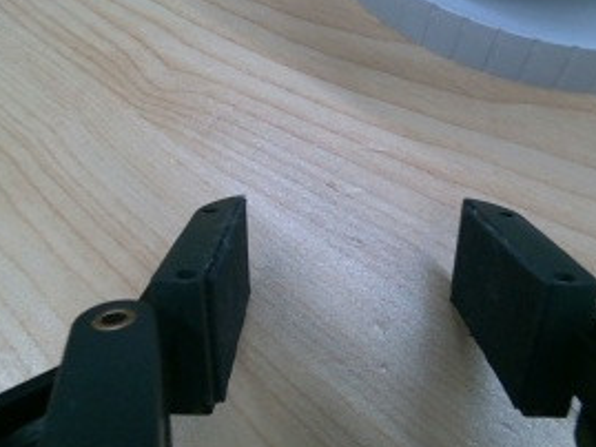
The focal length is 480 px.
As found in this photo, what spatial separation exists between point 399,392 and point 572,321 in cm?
4.1

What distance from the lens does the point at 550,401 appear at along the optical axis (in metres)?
0.07

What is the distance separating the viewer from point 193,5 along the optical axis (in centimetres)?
15.9

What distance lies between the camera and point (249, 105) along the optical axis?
0.448 feet

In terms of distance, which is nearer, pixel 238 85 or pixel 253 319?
pixel 253 319

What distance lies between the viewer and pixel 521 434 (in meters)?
0.09

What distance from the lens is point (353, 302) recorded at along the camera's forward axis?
107mm

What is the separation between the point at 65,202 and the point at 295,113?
0.06 metres

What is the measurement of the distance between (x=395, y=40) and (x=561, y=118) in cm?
5.4

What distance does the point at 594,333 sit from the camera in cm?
6.6

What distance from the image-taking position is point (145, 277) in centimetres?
11.2

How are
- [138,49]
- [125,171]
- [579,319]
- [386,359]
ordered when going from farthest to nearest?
1. [138,49]
2. [125,171]
3. [386,359]
4. [579,319]

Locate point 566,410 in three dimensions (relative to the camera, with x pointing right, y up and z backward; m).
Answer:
(0.041, -0.029, -0.072)

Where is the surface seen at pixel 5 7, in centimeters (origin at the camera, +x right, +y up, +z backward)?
(-9.6, 7.1, -16.0)

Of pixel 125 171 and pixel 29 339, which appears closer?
pixel 29 339

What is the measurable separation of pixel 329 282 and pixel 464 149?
2.09 inches

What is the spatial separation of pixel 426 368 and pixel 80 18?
148mm

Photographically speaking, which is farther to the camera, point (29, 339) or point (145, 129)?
point (145, 129)

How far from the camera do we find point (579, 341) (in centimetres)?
6.8

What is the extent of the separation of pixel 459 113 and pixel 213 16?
84 millimetres

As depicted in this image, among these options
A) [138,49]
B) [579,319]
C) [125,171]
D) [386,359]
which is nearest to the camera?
[579,319]

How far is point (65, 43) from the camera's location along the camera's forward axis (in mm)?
151

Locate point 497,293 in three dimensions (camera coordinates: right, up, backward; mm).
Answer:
(33, -11, -78)
